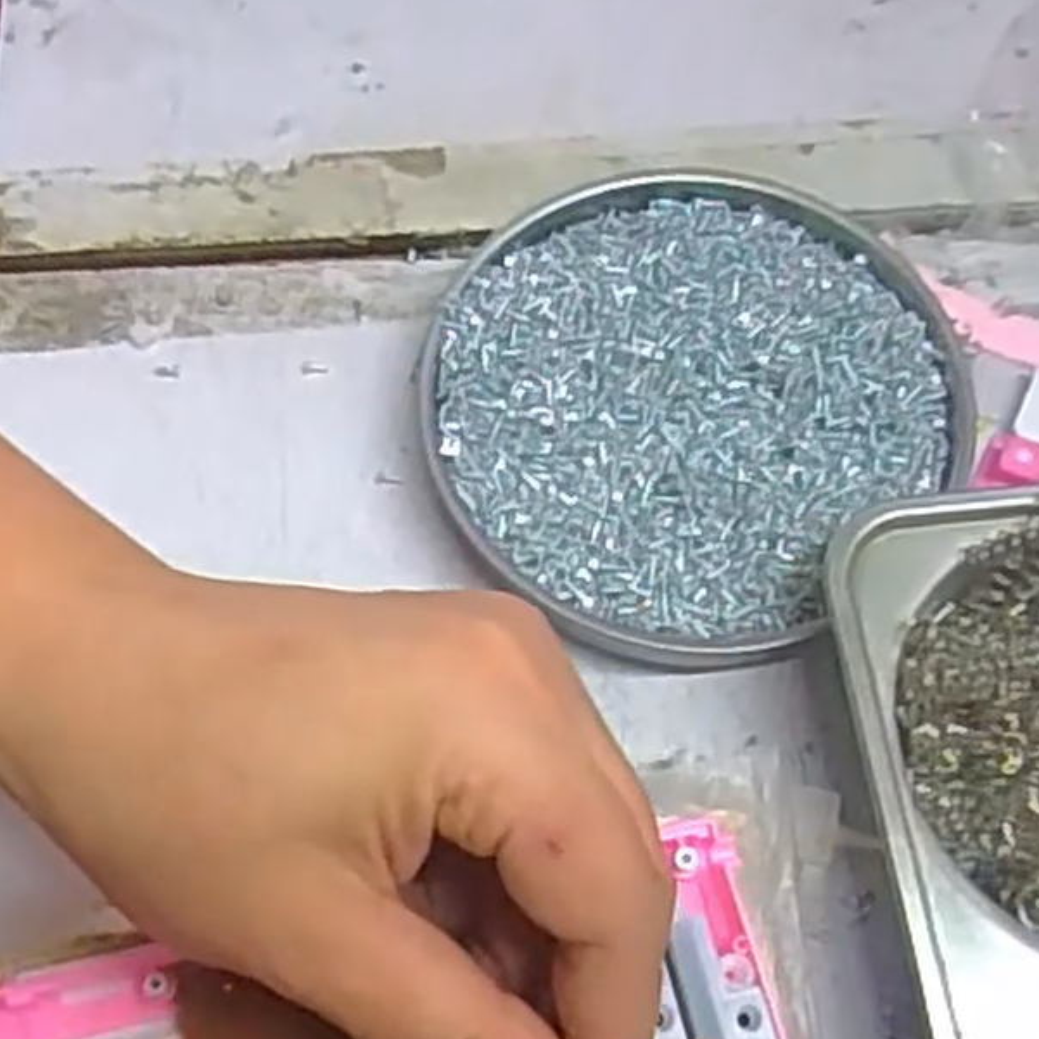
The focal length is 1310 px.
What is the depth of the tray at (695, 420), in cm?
33.8
